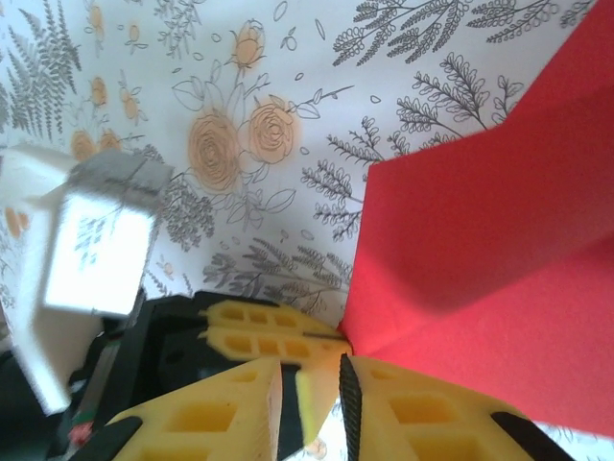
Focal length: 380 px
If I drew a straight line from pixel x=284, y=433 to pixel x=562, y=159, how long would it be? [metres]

0.128 metres

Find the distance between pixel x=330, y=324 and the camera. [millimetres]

172 millimetres

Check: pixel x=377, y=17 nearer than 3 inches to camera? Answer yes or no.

No

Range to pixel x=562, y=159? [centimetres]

10.4 centimetres

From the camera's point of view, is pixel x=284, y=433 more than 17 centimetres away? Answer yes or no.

No

